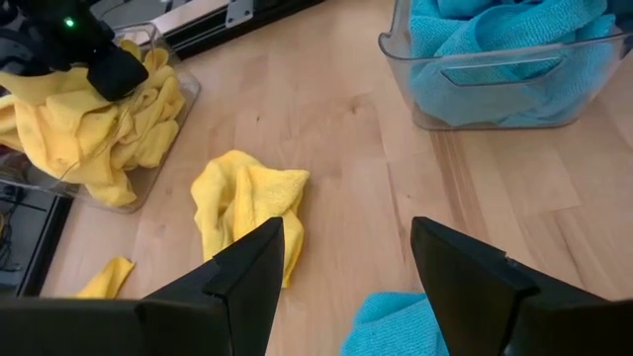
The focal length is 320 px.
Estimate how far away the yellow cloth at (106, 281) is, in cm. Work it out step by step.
True size ≈ 3.2 cm
Endpoints: (98, 273), (117, 292)
Apparent size = √((117 - 98)² + (292 - 273)²) = 27 px
Distance from the camera = focal length · true size / apparent size = 320 · 3.2 / 27 = 37.9 cm
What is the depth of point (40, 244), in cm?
45.1
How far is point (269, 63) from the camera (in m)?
0.47
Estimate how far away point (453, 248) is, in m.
0.08
